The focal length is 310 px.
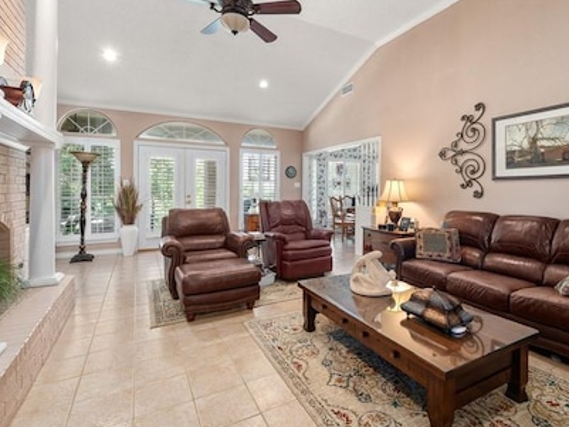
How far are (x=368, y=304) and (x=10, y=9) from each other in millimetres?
3961

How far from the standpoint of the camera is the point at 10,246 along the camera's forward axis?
317 centimetres

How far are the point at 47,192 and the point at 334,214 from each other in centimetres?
555

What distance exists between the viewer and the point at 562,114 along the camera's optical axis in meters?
2.74

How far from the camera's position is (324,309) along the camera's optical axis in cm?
253

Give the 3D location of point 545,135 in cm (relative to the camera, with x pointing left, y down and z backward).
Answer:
(-271, -81, -289)

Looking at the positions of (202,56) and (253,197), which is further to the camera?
(253,197)

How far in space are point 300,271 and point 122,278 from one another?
249cm

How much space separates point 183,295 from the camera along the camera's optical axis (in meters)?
3.11

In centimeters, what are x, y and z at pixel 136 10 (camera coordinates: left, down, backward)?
(191, -271, -423)

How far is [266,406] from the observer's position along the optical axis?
194 cm

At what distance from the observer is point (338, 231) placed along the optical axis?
8.27 meters

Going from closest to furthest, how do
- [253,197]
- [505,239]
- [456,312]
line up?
[456,312] < [505,239] < [253,197]

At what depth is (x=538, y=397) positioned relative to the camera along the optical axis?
1827 millimetres

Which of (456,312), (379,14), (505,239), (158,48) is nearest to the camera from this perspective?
(456,312)

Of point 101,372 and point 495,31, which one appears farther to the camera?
point 495,31

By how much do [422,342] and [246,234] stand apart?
9.15 feet

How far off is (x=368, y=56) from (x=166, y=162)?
453 cm

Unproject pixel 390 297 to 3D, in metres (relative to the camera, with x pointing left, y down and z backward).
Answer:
(-0.85, 0.64, -2.41)

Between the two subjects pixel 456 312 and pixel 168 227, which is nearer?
pixel 456 312

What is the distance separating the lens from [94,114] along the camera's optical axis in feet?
20.8

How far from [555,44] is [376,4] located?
2.14 metres

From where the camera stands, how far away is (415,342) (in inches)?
67.1
